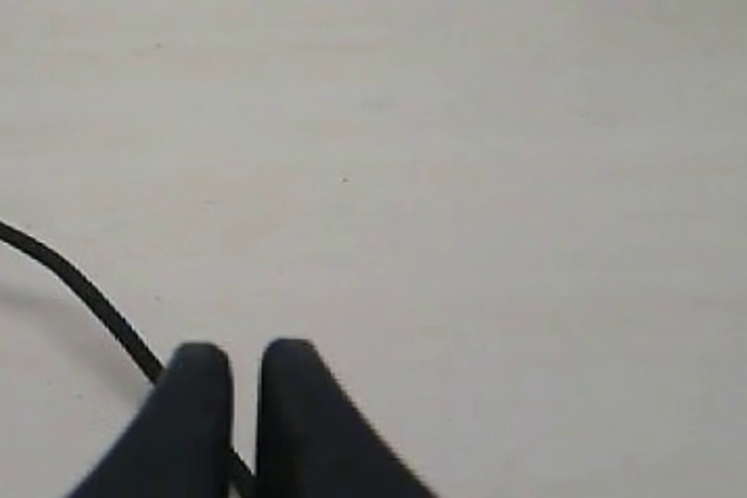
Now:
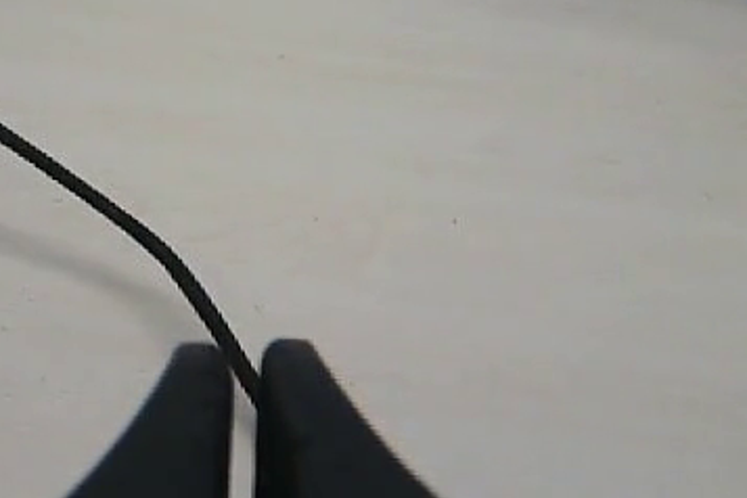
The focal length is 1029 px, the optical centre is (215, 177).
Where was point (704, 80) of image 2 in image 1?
[571, 5]
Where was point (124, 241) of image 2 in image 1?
[15, 256]
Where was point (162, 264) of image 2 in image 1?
[55, 273]
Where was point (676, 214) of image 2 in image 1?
[557, 139]
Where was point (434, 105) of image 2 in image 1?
[313, 70]
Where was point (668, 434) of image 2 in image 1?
[569, 353]
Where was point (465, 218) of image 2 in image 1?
[354, 177]
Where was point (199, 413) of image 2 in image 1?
on the gripper
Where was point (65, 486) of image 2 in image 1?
out of view
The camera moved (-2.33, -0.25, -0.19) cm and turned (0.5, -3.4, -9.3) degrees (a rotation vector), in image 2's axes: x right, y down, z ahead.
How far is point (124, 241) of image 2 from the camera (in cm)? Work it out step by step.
In image 1: (15, 256)
Lens distortion: small
Without the rotation = (15, 256) rotated by (-0.5, 3.4, 9.3) degrees = (67, 236)
Parallax in x = 67 - 124 = -57 px
Pixels from centre = 67 - 215 = -148 px
Depth = (focal length * move right - pixels from centre * move ahead) / parallax = (1029 * (-2.33) - (-148) * (-0.19)) / (-57) = (-2397.57 - 28.12) / (-57) = -2425.69 / (-57) = 42.6 cm
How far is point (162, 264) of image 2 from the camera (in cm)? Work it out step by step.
In image 1: (55, 273)
Lens distortion: small
Without the rotation = (55, 273) rotated by (-0.5, 3.4, 9.3) degrees = (103, 259)
Parallax in x = 103 - 162 = -59 px
Pixels from centre = 103 - 215 = -112 px
Depth = (focal length * move right - pixels from centre * move ahead) / parallax = (1029 * (-2.33) - (-112) * (-0.19)) / (-59) = (-2397.57 - 21.28) / (-59) = -2418.85 / (-59) = 41.0 cm
